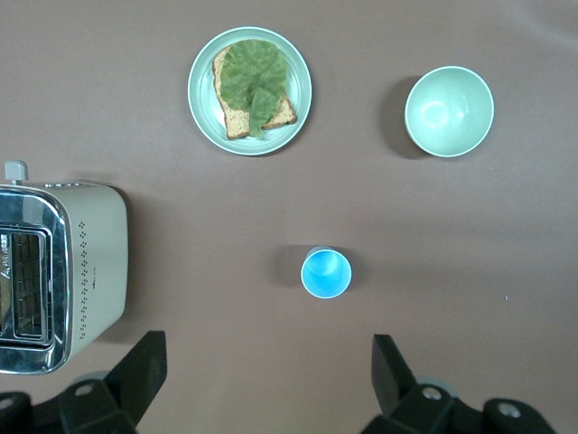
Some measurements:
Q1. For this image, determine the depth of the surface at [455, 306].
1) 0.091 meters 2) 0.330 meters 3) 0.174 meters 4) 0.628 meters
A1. 4

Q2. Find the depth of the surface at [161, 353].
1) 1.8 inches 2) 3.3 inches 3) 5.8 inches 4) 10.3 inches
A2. 3

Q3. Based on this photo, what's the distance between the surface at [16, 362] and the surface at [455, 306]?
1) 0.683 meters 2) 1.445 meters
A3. 1

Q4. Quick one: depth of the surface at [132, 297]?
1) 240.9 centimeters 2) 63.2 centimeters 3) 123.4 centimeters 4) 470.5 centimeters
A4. 2

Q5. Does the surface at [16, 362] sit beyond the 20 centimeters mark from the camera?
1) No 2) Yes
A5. 2

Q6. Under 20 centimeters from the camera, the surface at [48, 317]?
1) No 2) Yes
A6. 1

